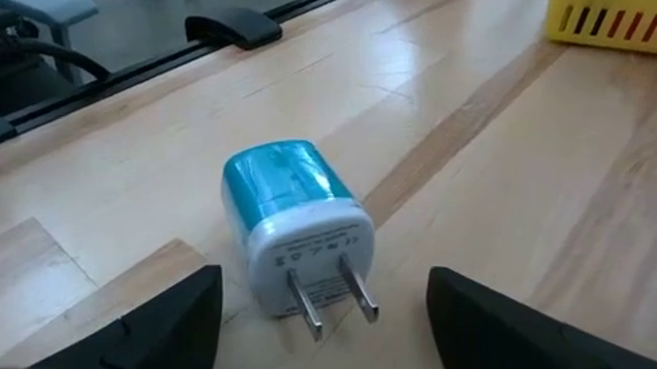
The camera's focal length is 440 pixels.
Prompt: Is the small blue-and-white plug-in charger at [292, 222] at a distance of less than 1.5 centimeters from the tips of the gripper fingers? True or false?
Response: False

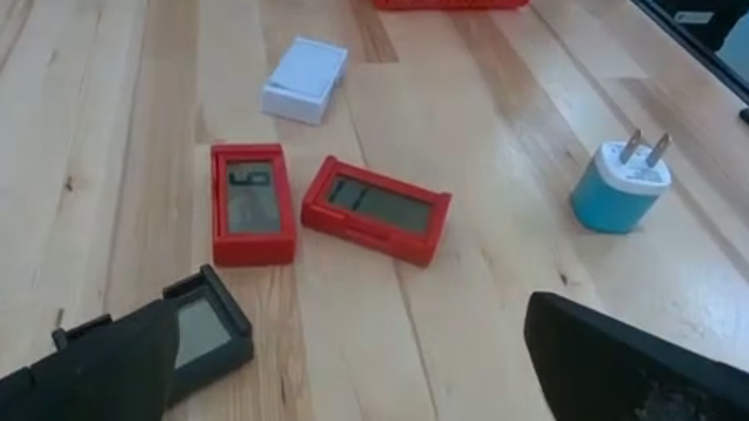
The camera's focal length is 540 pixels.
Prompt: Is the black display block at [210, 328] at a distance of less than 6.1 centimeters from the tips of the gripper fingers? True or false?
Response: False

